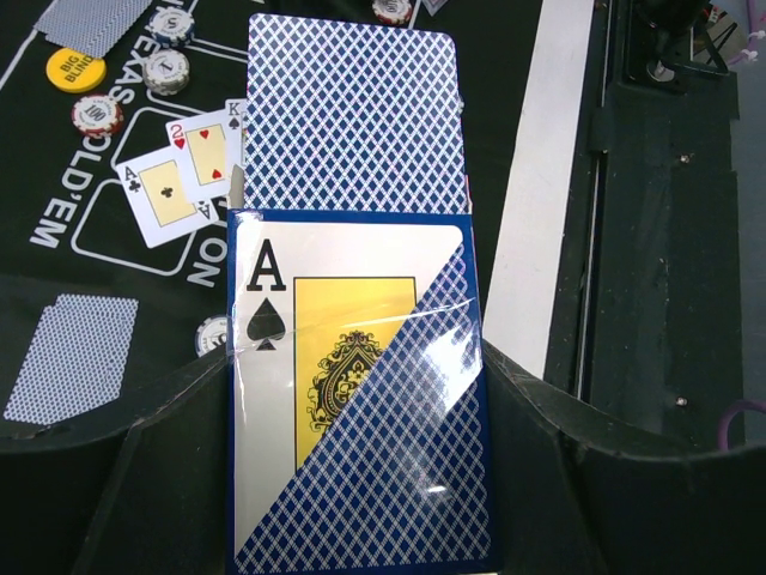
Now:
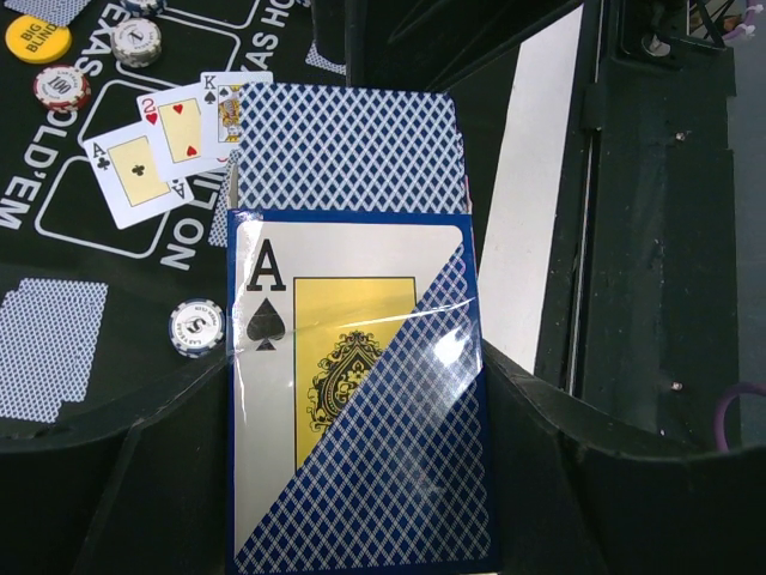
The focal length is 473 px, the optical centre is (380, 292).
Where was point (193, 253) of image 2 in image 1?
[217, 271]
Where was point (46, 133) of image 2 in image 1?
[81, 158]
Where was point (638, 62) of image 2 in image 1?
[643, 87]
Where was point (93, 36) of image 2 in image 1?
[126, 66]
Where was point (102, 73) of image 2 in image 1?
[134, 101]
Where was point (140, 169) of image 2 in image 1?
[169, 191]
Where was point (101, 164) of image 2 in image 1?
[132, 187]
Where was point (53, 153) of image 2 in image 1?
[88, 177]
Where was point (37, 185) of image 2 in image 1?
[73, 206]
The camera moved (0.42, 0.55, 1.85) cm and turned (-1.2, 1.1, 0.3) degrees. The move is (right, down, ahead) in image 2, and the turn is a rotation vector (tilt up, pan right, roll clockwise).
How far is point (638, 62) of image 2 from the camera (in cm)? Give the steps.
Same point in image 1: (643, 87)
Lens distortion: small
With the camera's turn undone = (643, 87) rotated by (1.2, -1.1, -0.3) degrees = (633, 76)
Shift in y = 76 - 62 = 14 px
Pixels from centre = 76 - 292 = -216 px
Depth = (focal length · move down - pixels from centre · move ahead) / shift = (473 · 0.55 - (-216) · 1.85) / 14 = (260.15 - (-399.6)) / 14 = 659.75 / 14 = 47.1 cm
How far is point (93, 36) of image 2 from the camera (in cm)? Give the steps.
Same point in image 1: (126, 66)
Lens distortion: small
With the camera's turn undone = (126, 66) rotated by (1.2, -1.1, -0.3) degrees = (110, 53)
Shift in x = 110 - 93 = 17 px
Pixels from centre = 110 - 380 = -270 px
Depth = (focal length · move right - pixels from centre · move ahead) / shift = (473 · 0.42 - (-270) · 1.85) / 17 = (198.66 - (-499.5)) / 17 = 698.16 / 17 = 41.1 cm
